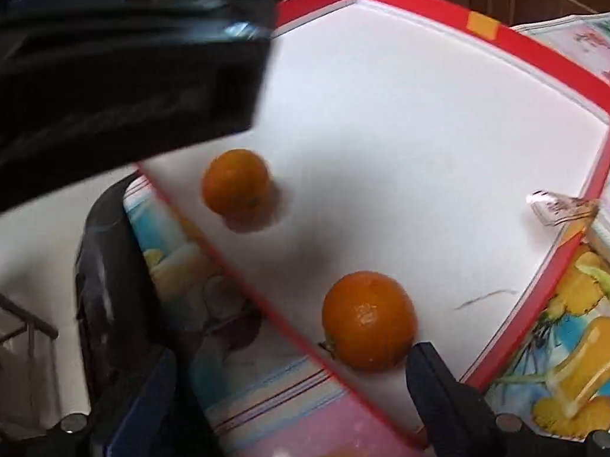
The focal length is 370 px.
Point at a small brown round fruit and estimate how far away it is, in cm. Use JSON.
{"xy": [235, 185], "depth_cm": 15.8}
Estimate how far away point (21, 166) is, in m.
0.04
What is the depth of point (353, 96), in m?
0.21
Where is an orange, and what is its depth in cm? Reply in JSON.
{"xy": [370, 324], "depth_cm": 11.9}
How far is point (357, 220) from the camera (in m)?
0.16
